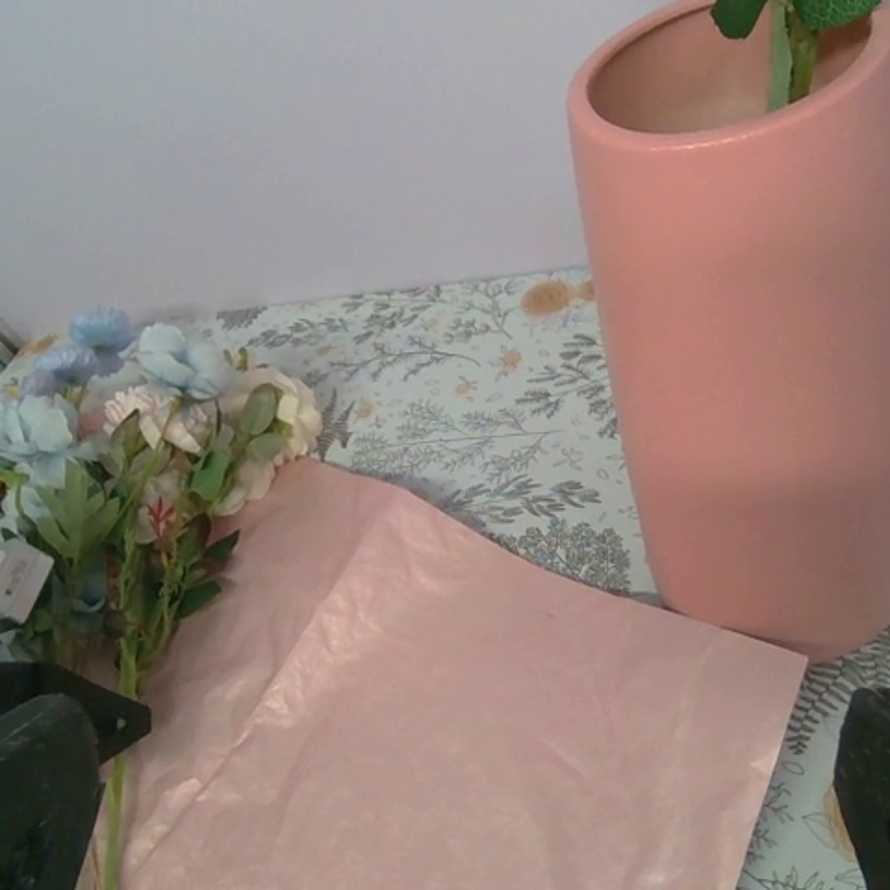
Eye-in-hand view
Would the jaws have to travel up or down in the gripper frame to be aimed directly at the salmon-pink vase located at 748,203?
up
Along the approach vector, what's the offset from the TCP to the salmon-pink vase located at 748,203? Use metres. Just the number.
0.14
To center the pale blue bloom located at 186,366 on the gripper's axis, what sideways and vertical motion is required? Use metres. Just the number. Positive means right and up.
[-0.18, -0.09]
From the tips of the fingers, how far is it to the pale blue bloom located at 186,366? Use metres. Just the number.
0.45
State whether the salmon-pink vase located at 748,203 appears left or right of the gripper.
right
